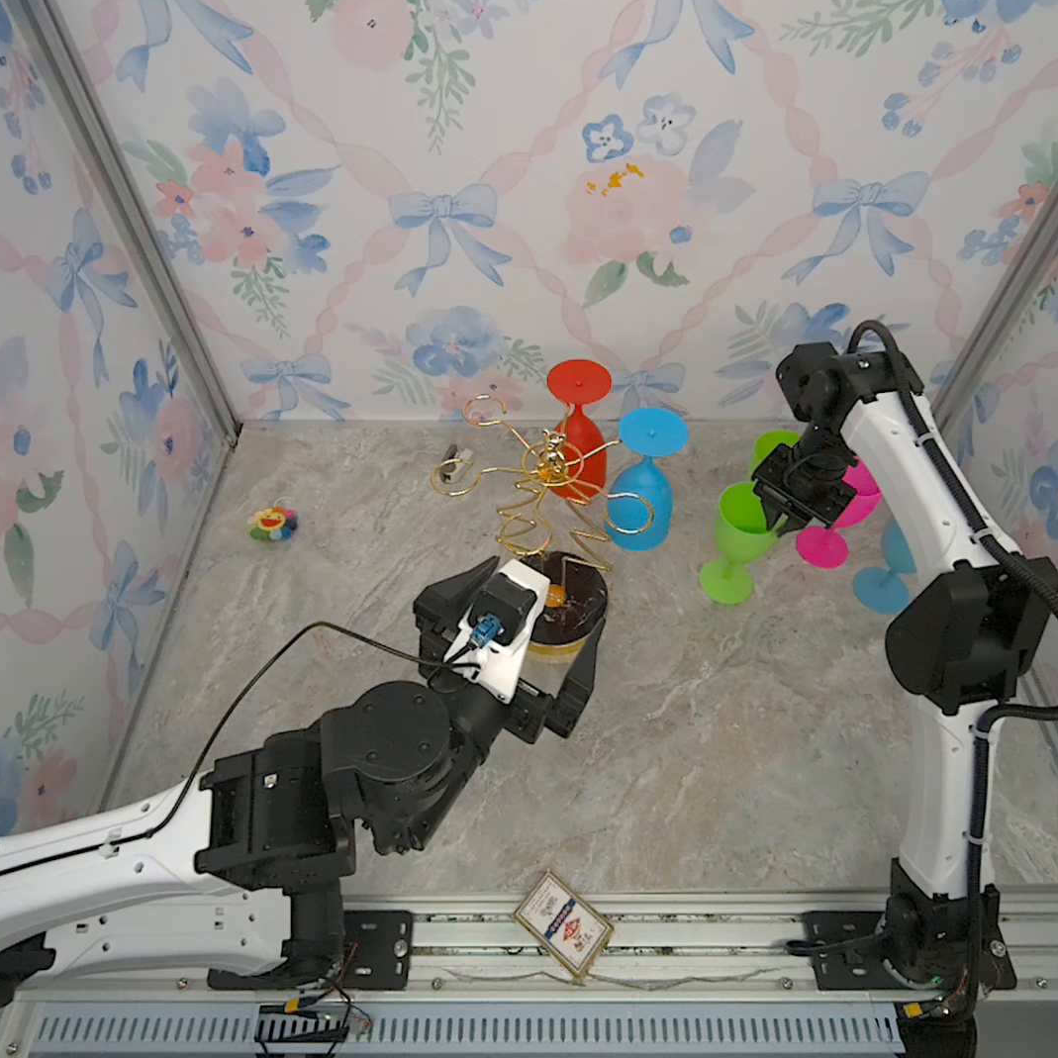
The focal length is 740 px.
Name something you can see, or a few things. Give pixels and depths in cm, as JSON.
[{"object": "colourful small toy", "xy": [272, 525], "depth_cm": 108.9}, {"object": "red wine glass", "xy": [576, 383], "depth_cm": 86.0}, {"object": "diamond printed card", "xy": [551, 911], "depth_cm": 76.5}]
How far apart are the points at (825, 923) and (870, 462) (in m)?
0.488
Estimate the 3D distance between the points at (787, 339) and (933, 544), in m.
0.626
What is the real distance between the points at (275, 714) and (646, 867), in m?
0.480
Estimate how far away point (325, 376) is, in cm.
120.0
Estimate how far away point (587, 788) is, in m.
0.864
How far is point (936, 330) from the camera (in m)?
1.123
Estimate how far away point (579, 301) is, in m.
1.092
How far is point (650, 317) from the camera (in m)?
1.116
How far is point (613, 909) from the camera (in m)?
0.794
